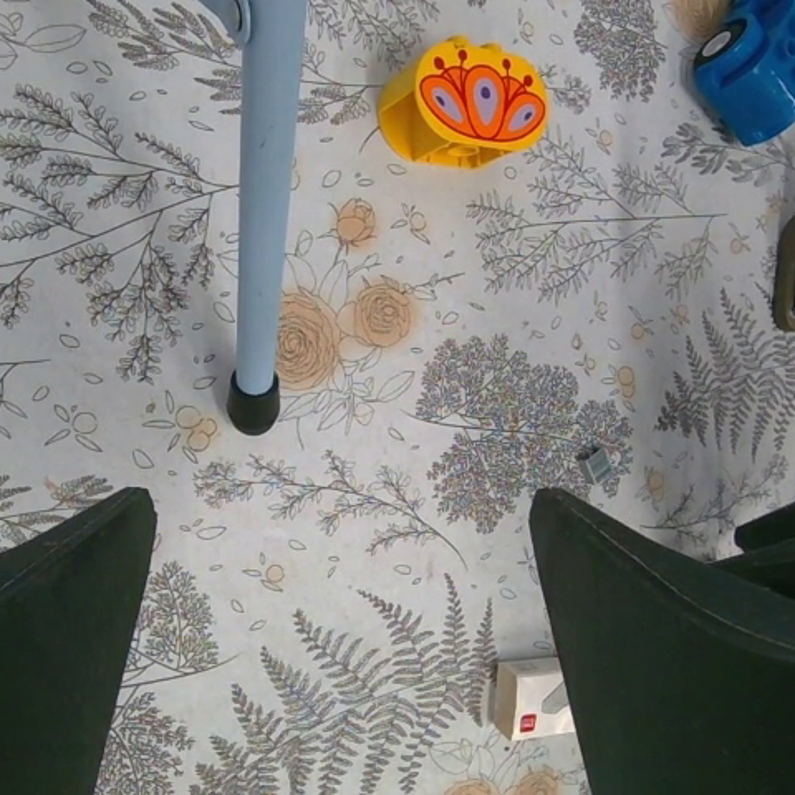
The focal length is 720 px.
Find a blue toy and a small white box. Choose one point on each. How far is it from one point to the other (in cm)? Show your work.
Blue toy: pixel (769, 48), depth ~ 34.4 cm
Small white box: pixel (530, 691), depth ~ 32.5 cm
Gap in the image plane ~ 32.9 cm
Depth gap = 34.4 - 32.5 = 1.9 cm
Total distance = sqrt(gap in the image plane**2 + depth gap**2) = sqrt(32.9**2 + 1.9**2) = 33.0 cm
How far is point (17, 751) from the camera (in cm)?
8.7
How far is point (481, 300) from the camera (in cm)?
32.2
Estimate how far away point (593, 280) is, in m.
0.350
